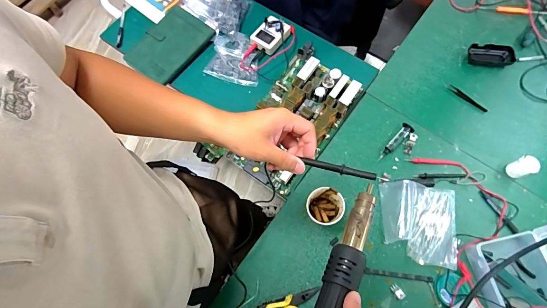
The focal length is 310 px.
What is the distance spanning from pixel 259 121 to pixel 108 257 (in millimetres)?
219

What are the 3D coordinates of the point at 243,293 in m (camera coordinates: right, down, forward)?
(-0.062, 0.287, 0.644)

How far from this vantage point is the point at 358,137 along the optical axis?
0.750 m

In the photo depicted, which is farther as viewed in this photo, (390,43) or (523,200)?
(390,43)

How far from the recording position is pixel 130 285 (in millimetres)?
303

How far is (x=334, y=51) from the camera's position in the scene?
0.838m

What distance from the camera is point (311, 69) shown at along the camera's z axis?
787 mm

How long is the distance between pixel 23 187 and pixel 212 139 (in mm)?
223

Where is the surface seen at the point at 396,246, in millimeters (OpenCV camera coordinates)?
(260, 196, 658)

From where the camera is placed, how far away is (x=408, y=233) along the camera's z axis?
0.649 m

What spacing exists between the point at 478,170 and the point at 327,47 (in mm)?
473

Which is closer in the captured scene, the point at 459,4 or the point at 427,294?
the point at 427,294

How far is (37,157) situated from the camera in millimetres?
219

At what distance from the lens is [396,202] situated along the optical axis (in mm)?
675

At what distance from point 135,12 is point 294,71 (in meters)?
0.499

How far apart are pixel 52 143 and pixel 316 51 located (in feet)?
2.348

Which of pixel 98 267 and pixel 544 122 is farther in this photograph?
pixel 544 122

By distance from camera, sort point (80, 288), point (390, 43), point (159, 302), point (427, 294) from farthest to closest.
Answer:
point (390, 43)
point (427, 294)
point (159, 302)
point (80, 288)

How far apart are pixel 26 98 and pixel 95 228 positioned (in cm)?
11.3

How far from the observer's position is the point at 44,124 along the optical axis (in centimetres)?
22.9

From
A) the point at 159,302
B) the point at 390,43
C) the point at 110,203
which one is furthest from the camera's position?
the point at 390,43

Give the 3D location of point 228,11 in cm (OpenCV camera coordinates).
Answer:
(-12.1, -38.4, 84.3)

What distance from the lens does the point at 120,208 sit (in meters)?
0.295
